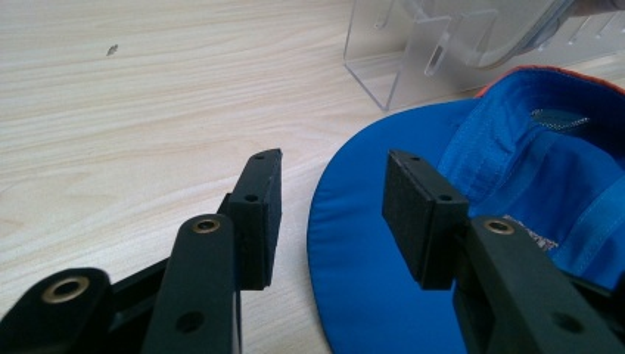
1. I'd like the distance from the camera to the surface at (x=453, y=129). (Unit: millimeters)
175 mm
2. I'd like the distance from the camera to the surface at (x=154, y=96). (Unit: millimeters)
221 mm
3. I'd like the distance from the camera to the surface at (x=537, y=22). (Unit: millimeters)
168 mm
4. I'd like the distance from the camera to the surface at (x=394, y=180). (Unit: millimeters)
101 mm
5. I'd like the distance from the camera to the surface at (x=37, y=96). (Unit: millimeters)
209 mm
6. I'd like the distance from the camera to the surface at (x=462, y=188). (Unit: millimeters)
172 mm
